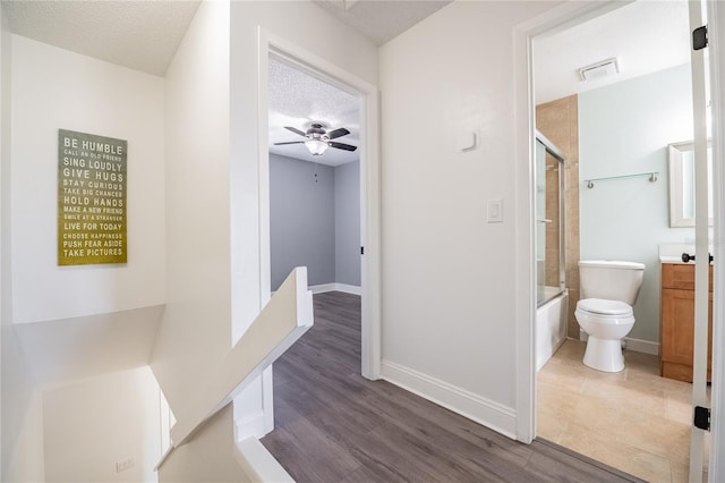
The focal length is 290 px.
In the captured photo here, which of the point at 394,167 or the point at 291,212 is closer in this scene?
the point at 394,167

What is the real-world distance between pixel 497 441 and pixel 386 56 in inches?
101

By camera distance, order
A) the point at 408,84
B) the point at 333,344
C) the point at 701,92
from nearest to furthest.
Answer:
the point at 701,92 < the point at 408,84 < the point at 333,344

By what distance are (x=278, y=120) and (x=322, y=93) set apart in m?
0.92

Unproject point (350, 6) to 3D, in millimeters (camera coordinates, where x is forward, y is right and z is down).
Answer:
(1861, -75, -1486)

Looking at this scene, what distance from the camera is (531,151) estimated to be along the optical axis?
151cm

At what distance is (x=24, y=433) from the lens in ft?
6.73

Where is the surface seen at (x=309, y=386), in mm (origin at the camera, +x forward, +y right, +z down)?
(2102, -376, 1031)

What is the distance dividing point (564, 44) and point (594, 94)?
99 centimetres

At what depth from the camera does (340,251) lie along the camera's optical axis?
597 cm

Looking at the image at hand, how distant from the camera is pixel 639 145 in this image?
269 centimetres

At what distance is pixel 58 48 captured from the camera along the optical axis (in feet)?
6.74

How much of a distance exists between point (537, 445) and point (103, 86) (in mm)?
3667

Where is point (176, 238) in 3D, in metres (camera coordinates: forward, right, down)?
(2.22, -1.41, -0.02)

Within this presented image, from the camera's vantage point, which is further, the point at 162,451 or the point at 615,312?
the point at 162,451

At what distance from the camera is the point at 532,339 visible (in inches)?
59.6

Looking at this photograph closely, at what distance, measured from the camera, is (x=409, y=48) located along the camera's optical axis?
2.06 meters

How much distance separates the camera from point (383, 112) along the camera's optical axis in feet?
7.32

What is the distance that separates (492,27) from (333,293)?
4.87 m

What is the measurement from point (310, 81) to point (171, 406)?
295 centimetres

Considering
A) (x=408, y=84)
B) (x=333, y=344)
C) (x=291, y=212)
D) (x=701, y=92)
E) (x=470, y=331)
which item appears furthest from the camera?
(x=291, y=212)

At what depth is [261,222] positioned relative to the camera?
5.17 feet

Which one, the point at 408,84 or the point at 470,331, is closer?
the point at 470,331
